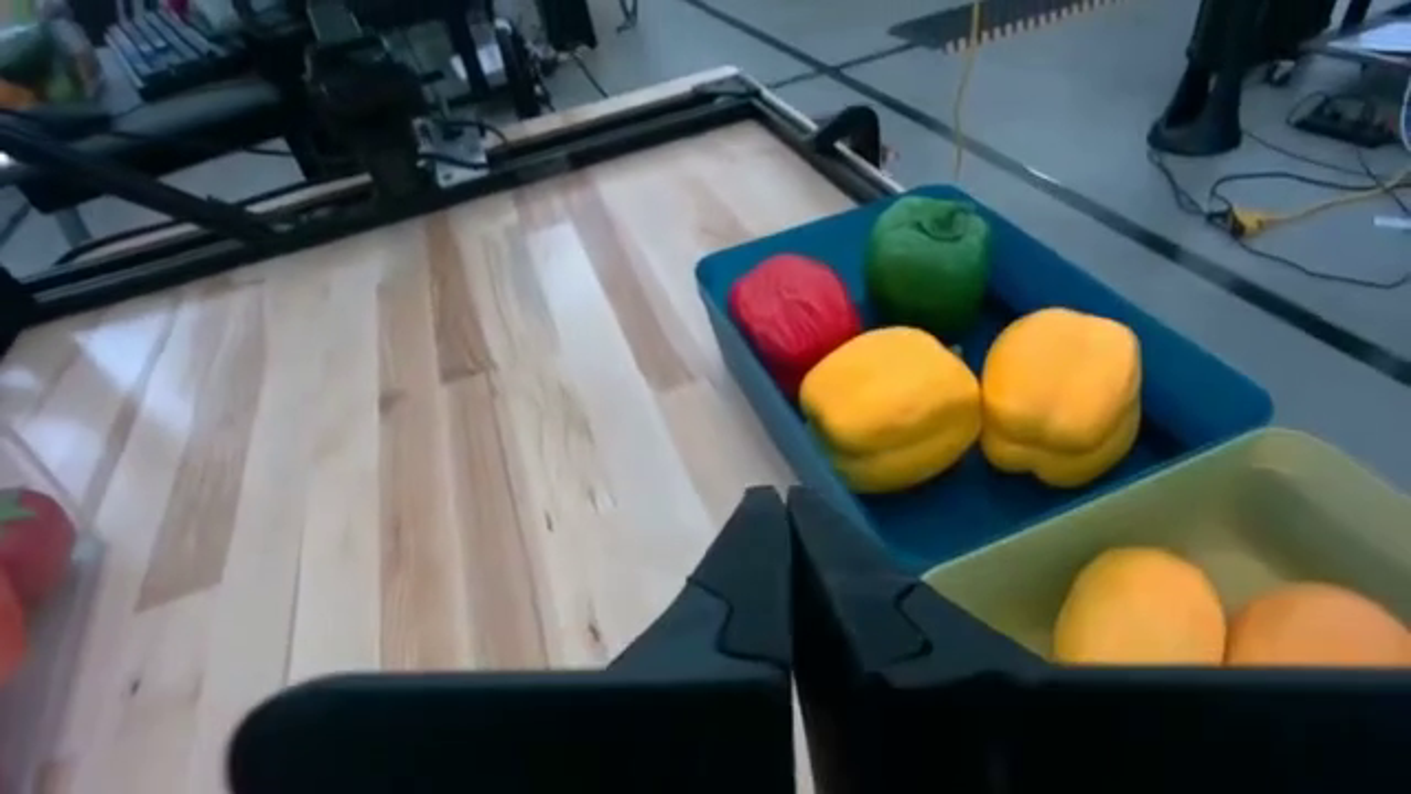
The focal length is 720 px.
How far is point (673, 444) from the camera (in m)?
0.42
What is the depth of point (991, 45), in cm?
315.7
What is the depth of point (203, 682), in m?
0.35
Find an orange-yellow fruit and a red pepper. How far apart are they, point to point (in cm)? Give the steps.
Orange-yellow fruit: pixel (1138, 616), depth ≈ 25.8 cm
Red pepper: pixel (796, 316), depth ≈ 39.1 cm
Difference in the image plane ≈ 16.7 cm
Depth difference = 39.1 - 25.8 = 13.3 cm
Distance = √(difference in the image plane² + depth difference²) = √(16.7² + 13.3²) = 21.3 cm
